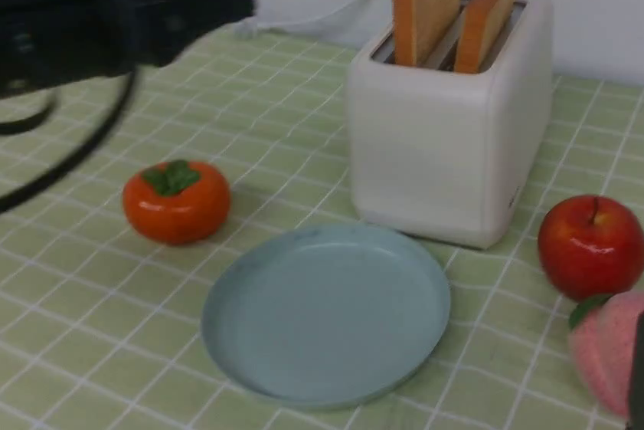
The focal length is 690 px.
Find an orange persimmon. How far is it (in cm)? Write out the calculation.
Position in the image: (176, 201)
Edges: (124, 212), (230, 193)
Span in the image = √((230 - 124)² + (212 - 193)²) = 108 px
True span ≈ 9.0 cm
Distance from the camera = focal length × true span / span in the image = 690 × 9.0 / 108 = 57.5 cm
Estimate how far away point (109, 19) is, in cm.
34.0
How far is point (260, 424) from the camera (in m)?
0.472
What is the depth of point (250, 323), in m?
0.541
